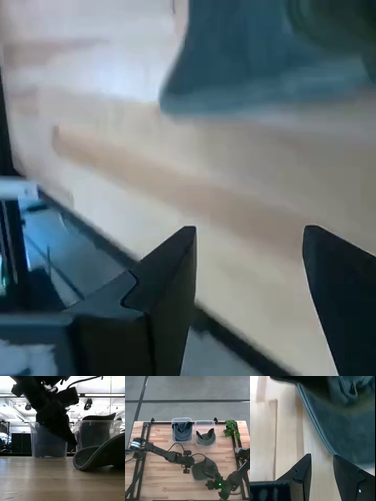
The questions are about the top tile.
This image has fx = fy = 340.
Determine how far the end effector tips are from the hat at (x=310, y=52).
It's 9.3 cm.
